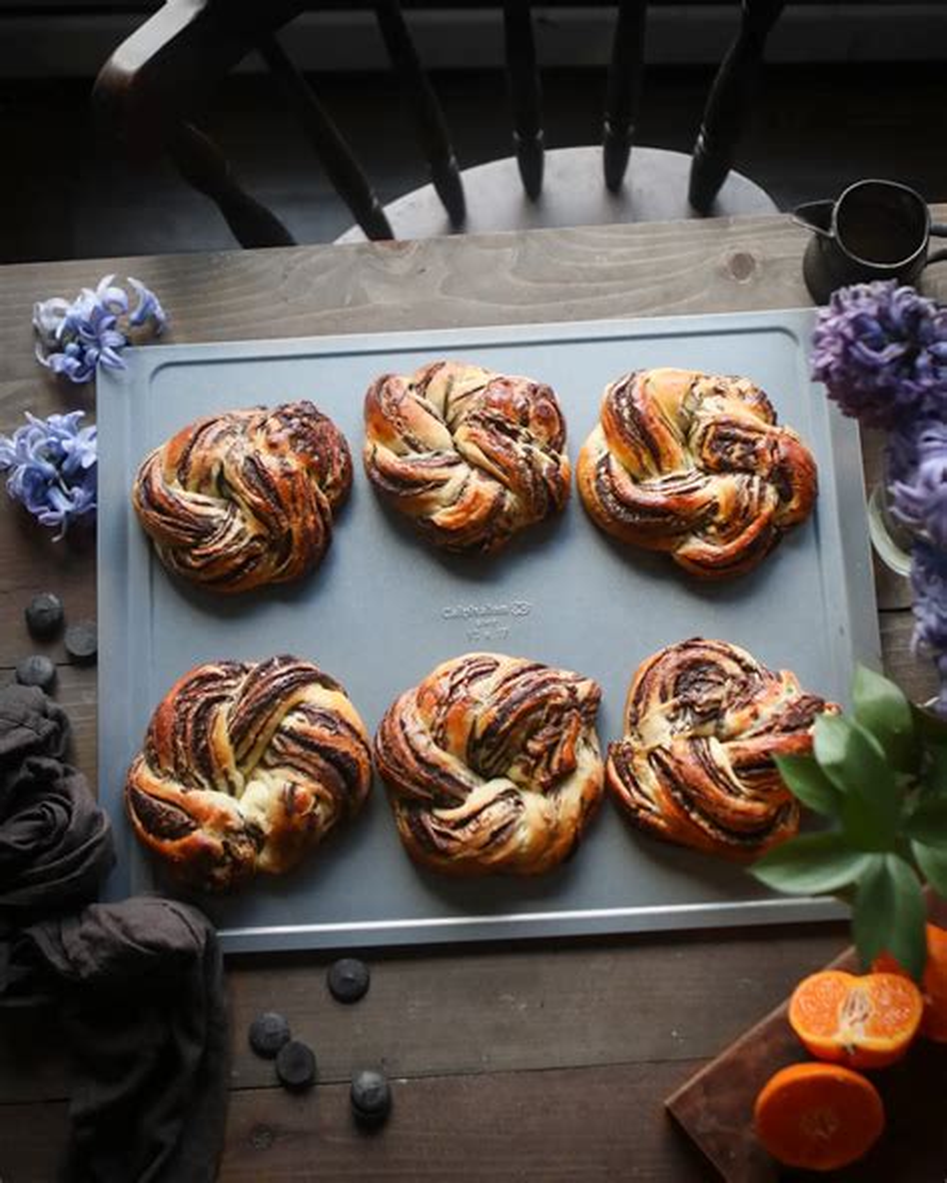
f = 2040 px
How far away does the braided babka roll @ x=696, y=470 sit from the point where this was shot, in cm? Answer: 116.3
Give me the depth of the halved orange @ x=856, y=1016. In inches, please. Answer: 41.0
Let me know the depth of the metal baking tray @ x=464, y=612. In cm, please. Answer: 116.6
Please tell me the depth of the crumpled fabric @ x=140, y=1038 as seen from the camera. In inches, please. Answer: 42.9
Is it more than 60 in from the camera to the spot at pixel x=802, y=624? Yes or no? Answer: no
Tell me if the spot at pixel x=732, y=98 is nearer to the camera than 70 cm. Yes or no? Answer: no
